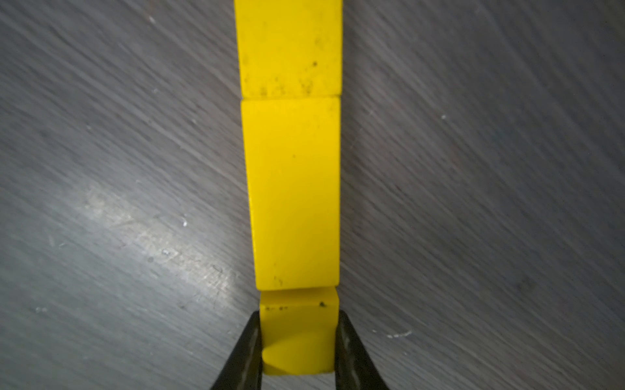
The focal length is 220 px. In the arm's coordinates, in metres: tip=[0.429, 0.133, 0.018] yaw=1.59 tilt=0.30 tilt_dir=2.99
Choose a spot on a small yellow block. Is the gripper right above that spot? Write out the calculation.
Small yellow block: pixel (297, 324)
Going straight down, the gripper lands at: (304, 320)
Error right in the image ≈ -0.003 m
Error up in the image ≈ 0.009 m
Image right, in the arm's axes = (cos(yaw), sin(yaw)) = (cos(1.59), sin(1.59)) = (-0.019, 1.000)
Image up, in the arm's axes = (-sin(yaw), cos(yaw)) = (-1.000, -0.019)
Move = error right × image right + error up × image up = -0.003 × (-0.019, 1.000) + 0.009 × (-1.000, -0.019) = (-0.009, -0.003) m
Target = tip + move = (0.429, 0.133) + (-0.009, -0.003) = (0.420, 0.130) m
Distance to move = √((-0.009)² + (-0.003)²) = 0.009 m
Lined up (within 0.02 m)? 0.009 < 0.02, so yes
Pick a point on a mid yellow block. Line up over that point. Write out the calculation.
Mid yellow block: pixel (294, 192)
Going straight down, the gripper lands at: (304, 320)
Error right in the image ≈ -0.004 m
Error up in the image ≈ 0.055 m
Image right, in the arm's axes = (cos(yaw), sin(yaw)) = (cos(1.59), sin(1.59)) = (-0.019, 1.000)
Image up, in the arm's axes = (-sin(yaw), cos(yaw)) = (-1.000, -0.019)
Move = error right × image right + error up × image up = -0.004 × (-0.019, 1.000) + 0.055 × (-1.000, -0.019) = (-0.055, -0.005) m
Target = tip + move = (0.429, 0.133) + (-0.055, -0.005) = (0.374, 0.128) m
Distance to move = √((-0.055)² + (-0.005)²) = 0.055 m
Lined up already (within 0.02 m)? 0.055 ≥ 0.02, so no
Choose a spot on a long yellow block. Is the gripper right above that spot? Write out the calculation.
Long yellow block: pixel (290, 46)
Going straight down, the gripper lands at: (304, 320)
Error right in the image ≈ -0.005 m
Error up in the image ≈ 0.095 m
Image right, in the arm's axes = (cos(yaw), sin(yaw)) = (cos(1.59), sin(1.59)) = (-0.019, 1.000)
Image up, in the arm's axes = (-sin(yaw), cos(yaw)) = (-1.000, -0.019)
Move = error right × image right + error up × image up = -0.005 × (-0.019, 1.000) + 0.095 × (-1.000, -0.019) = (-0.095, -0.007) m
Target = tip + move = (0.429, 0.133) + (-0.095, -0.007) = (0.334, 0.126) m
Distance to move = √((-0.095)² + (-0.007)²) = 0.095 m
Lined up (within 0.02 m)? 0.095 ≥ 0.02, so no
